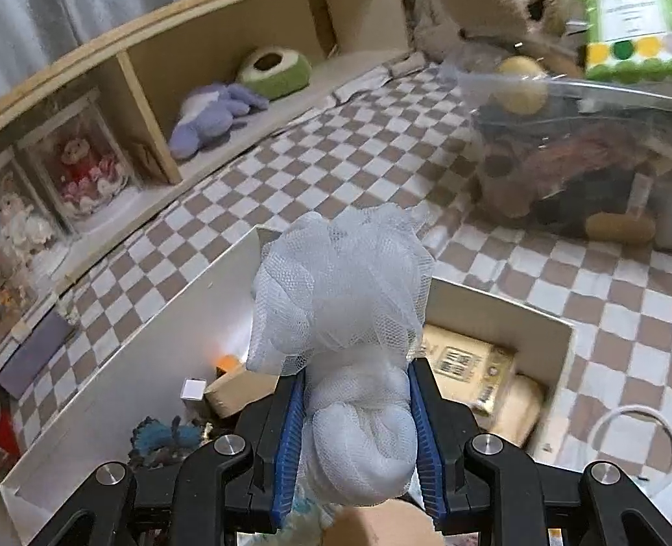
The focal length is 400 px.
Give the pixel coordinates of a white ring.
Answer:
(636, 437)

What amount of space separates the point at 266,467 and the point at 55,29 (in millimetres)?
939

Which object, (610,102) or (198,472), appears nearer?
(198,472)

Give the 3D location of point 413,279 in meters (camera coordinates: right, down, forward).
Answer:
(0.021, 0.002, 0.109)

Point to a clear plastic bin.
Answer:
[612, 124]

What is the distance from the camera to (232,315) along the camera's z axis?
34.1 cm

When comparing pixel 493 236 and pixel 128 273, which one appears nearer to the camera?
pixel 493 236

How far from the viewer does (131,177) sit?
0.639m

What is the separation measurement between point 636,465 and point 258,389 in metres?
0.291

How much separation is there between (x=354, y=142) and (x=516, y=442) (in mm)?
546

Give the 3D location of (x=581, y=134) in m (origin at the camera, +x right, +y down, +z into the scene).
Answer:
(0.237, -0.134, 0.319)

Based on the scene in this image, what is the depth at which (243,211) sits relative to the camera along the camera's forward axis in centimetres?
56.3

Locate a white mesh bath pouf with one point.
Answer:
(340, 274)

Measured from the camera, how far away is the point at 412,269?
10.9 cm

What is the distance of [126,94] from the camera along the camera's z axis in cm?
51.8

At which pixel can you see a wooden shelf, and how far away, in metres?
(146, 34), 0.479 metres

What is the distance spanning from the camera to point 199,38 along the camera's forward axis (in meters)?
0.765

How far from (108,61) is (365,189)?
1.476ft

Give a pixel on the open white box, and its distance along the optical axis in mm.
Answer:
(172, 339), 292 mm

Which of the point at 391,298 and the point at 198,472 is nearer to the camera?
the point at 198,472

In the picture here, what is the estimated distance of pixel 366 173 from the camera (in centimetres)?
57.8

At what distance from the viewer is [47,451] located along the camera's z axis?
0.210m

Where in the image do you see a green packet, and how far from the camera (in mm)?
(636, 28), 229 mm
